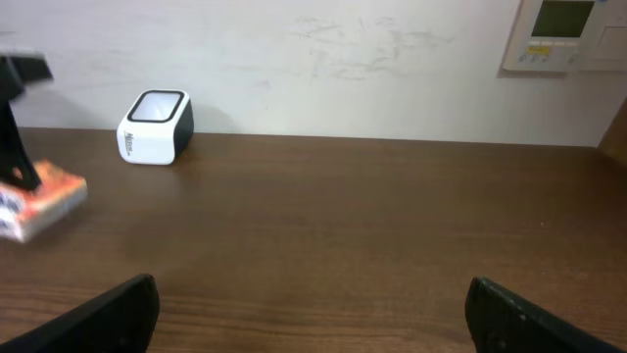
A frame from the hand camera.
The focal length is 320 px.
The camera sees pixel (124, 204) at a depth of 16 in.
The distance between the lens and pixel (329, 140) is 24 in.
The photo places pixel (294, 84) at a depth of 23 in.
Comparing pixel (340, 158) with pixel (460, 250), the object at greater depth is pixel (340, 158).
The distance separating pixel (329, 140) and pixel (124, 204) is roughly 14 in.
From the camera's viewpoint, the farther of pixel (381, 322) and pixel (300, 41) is pixel (300, 41).
